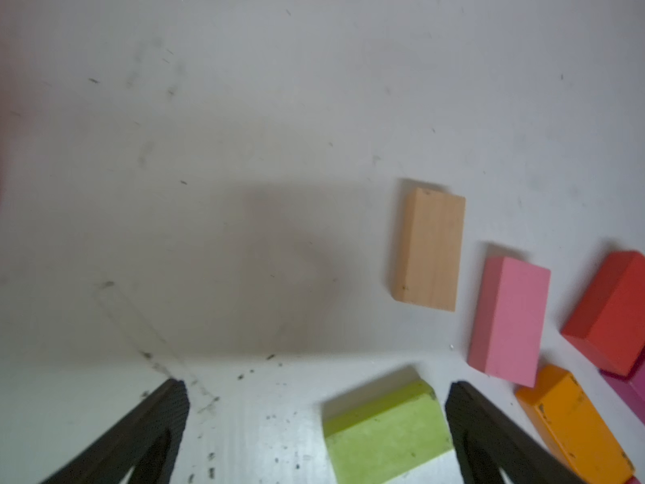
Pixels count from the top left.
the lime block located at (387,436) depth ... 5 in
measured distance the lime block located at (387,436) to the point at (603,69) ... 10 in
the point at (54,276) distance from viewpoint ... 6 in
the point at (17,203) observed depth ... 6 in
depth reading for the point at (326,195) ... 6 in
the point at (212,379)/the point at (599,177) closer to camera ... the point at (212,379)
